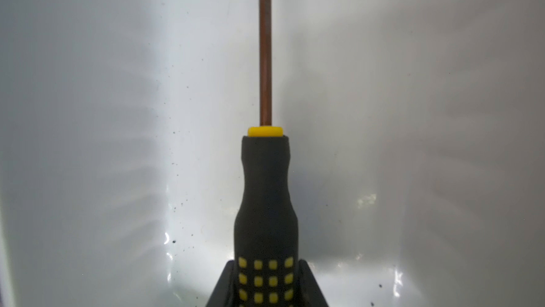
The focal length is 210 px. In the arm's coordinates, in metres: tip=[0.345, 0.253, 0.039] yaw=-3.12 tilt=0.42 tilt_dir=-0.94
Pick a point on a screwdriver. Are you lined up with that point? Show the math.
Screwdriver: pixel (265, 228)
Spot straight below the gripper: (271, 271)
Error right in the image ≈ 0.003 m
Error up in the image ≈ 0.029 m
Image right, in the arm's axes = (cos(yaw), sin(yaw)) = (cos(-3.12), sin(-3.12)) = (-1.000, -0.022)
Image up, in the arm's axes = (-sin(yaw), cos(yaw)) = (0.022, -1.000)
Move = error right × image right + error up × image up = 0.003 × (-1.000, -0.022) + 0.029 × (0.022, -1.000) = (-0.002, -0.029) m
Target = tip + move = (0.345, 0.253) + (-0.002, -0.029) = (0.343, 0.224) m
Distance to move = √((-0.002)² + (-0.029)²) = 0.029 m
Lined up (within 0.02 m)? 0.029 ≥ 0.02, so no
